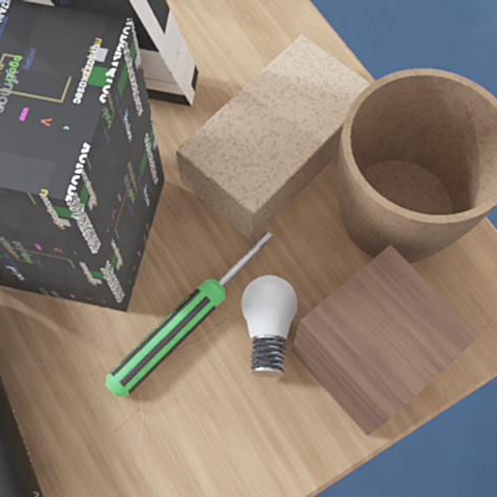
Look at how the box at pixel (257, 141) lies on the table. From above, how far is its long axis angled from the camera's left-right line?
Approximately 48°.
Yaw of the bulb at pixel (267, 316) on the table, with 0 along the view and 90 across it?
Approximately 0°.
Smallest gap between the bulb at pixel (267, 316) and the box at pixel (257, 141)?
Approximately 0.026m.
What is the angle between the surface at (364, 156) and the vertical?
Approximately 11°.
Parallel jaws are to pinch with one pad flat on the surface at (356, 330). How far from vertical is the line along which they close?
Approximately 0°.
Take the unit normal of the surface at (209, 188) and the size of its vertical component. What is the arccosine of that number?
Approximately 90°.
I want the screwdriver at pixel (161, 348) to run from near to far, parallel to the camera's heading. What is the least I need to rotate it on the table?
Approximately 41°.
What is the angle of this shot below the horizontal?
Approximately 68°.
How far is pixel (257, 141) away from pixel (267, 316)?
Approximately 0.090m.
